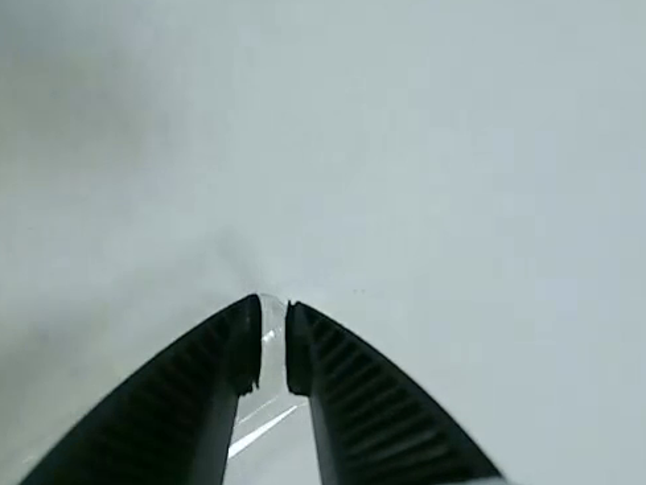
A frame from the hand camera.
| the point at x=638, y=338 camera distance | 27.4 centimetres |
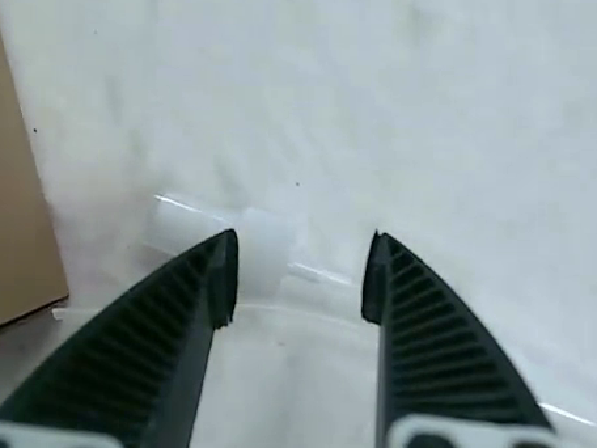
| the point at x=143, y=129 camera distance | 18.4 centimetres |
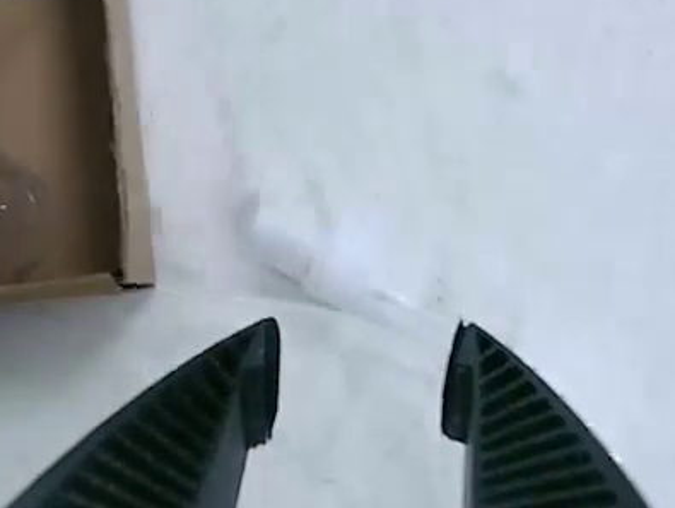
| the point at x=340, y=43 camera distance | 27.7 centimetres |
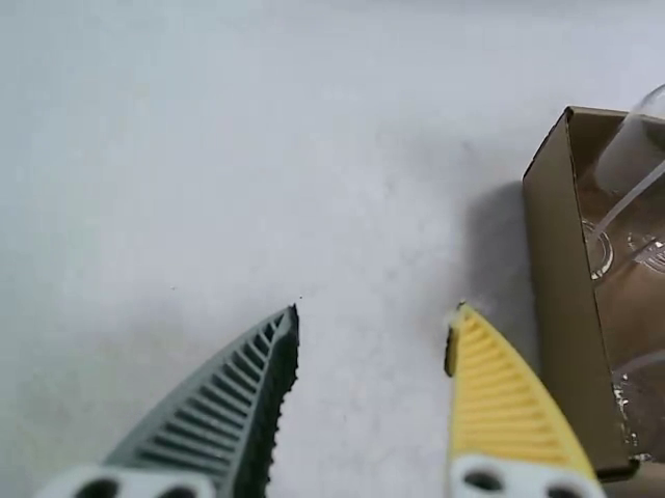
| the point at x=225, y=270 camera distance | 22.8 centimetres |
